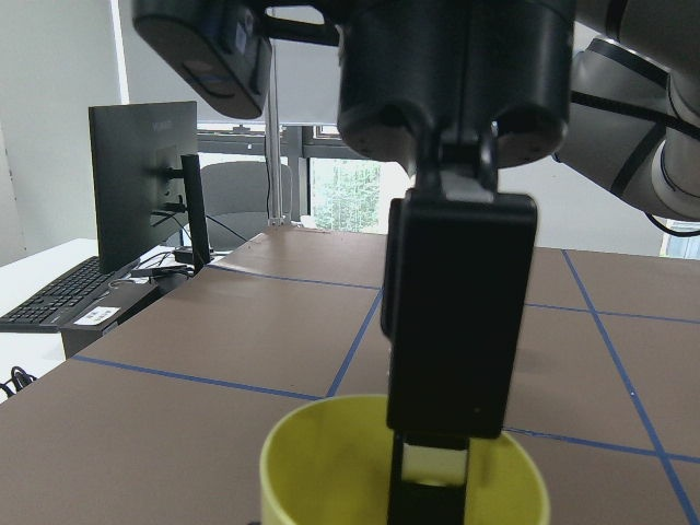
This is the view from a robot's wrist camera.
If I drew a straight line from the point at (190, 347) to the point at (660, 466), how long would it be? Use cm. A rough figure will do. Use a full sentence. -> A straight line from the point at (190, 347) to the point at (660, 466) would be 65 centimeters long.
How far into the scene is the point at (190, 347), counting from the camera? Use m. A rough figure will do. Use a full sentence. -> The point at (190, 347) has a depth from the camera of 0.80 meters.
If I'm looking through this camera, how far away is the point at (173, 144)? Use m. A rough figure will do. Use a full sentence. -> The camera is separated from the point at (173, 144) by 1.24 meters.
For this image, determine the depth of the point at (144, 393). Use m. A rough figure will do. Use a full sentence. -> The distance between the lens and the point at (144, 393) is 0.68 meters.
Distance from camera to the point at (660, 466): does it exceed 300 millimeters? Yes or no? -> yes
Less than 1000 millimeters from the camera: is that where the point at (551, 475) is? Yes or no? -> yes
